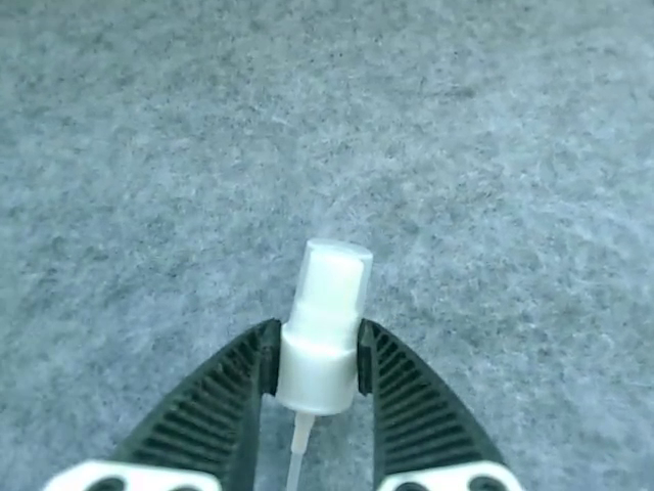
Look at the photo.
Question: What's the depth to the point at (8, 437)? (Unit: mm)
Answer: It's roughly 148 millimetres from the lens.

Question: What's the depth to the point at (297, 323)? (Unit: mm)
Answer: It's roughly 120 millimetres from the lens.

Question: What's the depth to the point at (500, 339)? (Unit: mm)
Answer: It's roughly 144 millimetres from the lens.

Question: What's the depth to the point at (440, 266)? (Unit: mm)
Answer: It's roughly 154 millimetres from the lens.

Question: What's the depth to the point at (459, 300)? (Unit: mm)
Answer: It's roughly 150 millimetres from the lens.

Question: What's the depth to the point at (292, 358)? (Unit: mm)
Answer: It's roughly 118 millimetres from the lens.

